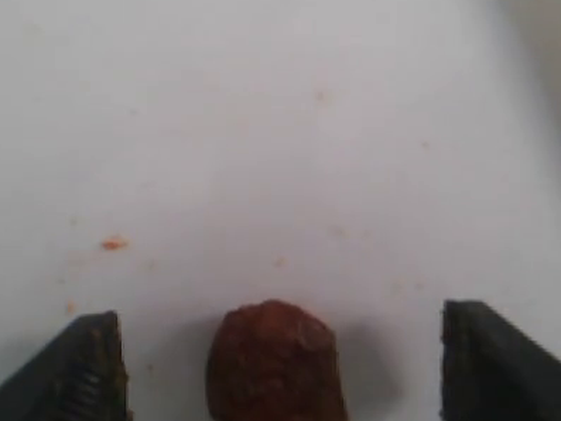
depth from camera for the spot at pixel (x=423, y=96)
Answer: Approximately 130 millimetres.
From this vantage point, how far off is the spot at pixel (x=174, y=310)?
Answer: Approximately 137 millimetres.
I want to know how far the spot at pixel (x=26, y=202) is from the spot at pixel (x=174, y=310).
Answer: Approximately 35 millimetres.
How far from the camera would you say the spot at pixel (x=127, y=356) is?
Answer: Approximately 139 millimetres.
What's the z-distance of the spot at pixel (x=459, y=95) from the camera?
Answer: Approximately 130 millimetres.
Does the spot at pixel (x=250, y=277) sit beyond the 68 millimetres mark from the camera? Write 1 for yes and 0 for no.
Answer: 1
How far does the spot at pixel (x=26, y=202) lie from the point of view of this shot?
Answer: Approximately 133 millimetres.
